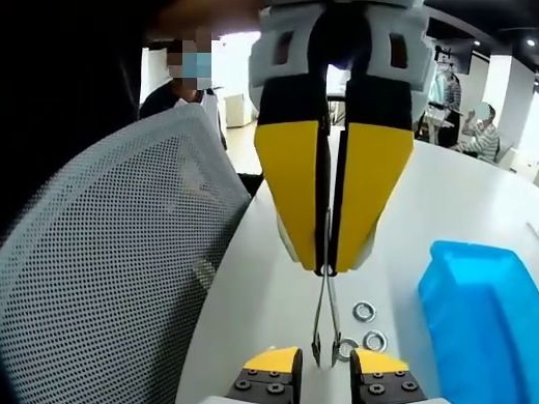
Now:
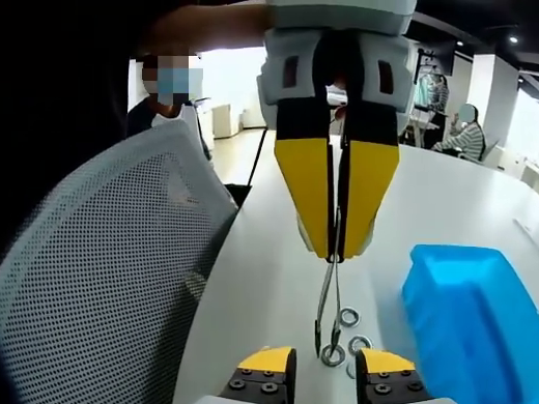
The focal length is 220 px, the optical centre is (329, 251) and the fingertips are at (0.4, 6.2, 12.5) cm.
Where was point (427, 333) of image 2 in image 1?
[443, 332]
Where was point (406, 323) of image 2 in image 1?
[422, 321]
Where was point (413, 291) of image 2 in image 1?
[429, 289]
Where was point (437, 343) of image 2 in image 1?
[453, 344]
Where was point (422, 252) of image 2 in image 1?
[441, 248]
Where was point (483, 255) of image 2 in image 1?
[499, 255]
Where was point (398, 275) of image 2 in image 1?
[416, 270]
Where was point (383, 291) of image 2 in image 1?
[400, 286]
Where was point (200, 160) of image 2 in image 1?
[216, 146]
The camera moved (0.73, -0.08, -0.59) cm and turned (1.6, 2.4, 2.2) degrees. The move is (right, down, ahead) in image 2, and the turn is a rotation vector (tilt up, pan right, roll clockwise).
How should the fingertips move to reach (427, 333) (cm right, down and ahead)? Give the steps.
Same point in image 1: (443, 332)
Lens distortion: too large to triangulate
Estimated depth ≈ 14.6 cm
Right of the camera ≈ 7.5 cm
Down from the camera ≈ 6.2 cm
From the fingertips = (right, down, depth) − fingertips = (7.5, 6.2, 14.6) − (0.4, 6.2, 12.5) = (7.1, 0.0, 2.1) cm
Between the fingers? no
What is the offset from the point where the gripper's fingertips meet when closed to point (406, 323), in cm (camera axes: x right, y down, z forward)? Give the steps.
Same point in image 1: (422, 321)
Lens distortion: too large to triangulate
Estimated depth ≈ 18.0 cm
Right of the camera ≈ 7.0 cm
Down from the camera ≈ 6.5 cm
From the fingertips = (right, down, depth) − fingertips = (7.0, 6.5, 18.0) − (0.4, 6.2, 12.5) = (6.6, 0.3, 5.5) cm
Between the fingers? no
